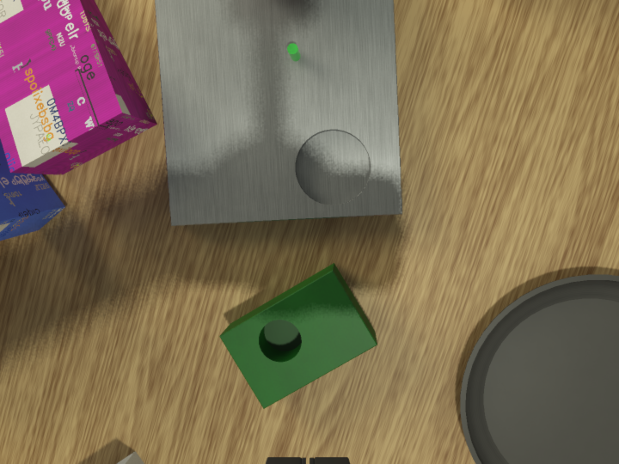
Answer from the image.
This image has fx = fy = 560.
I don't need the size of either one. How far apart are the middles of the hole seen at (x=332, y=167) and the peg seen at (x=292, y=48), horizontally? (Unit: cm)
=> 7
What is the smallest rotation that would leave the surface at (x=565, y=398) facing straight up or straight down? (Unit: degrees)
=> 0
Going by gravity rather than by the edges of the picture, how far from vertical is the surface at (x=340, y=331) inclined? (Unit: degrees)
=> 90
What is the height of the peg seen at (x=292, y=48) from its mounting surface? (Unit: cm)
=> 2
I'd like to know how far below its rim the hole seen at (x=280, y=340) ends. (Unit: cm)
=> 2
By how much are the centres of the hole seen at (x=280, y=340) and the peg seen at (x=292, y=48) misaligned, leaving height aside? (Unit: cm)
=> 16
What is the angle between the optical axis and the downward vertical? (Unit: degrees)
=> 6
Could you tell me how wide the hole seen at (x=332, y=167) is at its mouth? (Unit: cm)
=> 4
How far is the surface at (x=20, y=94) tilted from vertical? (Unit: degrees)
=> 71
